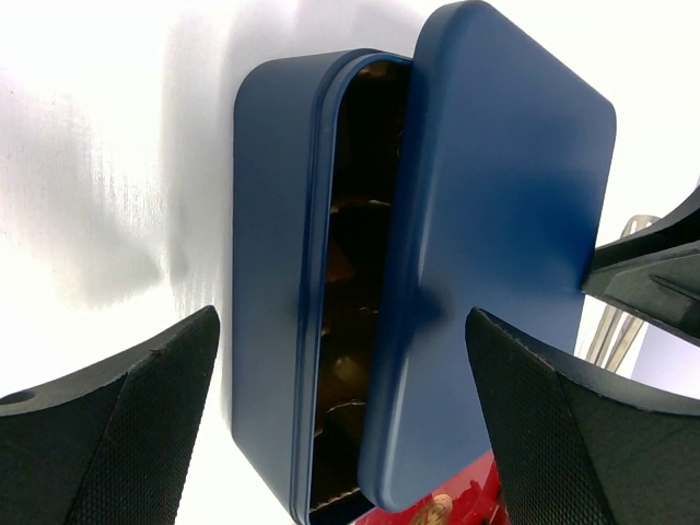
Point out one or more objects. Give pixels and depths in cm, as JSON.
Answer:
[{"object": "lid", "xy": [492, 252], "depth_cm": 16.6}, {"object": "blue tin", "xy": [268, 275], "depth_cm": 14.9}]

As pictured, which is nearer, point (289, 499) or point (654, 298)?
point (289, 499)

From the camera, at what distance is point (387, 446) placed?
0.15m

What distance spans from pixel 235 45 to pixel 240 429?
0.15 m

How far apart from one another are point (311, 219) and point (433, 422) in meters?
0.10

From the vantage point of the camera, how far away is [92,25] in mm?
124

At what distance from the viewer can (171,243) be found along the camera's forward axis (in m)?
0.16

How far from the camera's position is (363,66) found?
0.389ft

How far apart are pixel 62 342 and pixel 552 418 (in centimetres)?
14.8

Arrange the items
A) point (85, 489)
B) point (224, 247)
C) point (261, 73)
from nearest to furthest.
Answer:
point (85, 489) → point (261, 73) → point (224, 247)

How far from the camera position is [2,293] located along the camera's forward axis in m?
0.13

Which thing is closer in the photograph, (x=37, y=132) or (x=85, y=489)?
(x=85, y=489)

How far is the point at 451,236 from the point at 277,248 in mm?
58

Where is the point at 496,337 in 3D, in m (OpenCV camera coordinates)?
(0.040, 0.020, 0.119)

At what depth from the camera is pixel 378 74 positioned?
129 mm

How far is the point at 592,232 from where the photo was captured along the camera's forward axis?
0.769 ft

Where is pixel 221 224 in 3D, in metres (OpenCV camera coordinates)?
(-0.050, -0.016, 0.167)

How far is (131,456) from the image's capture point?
8.6 centimetres
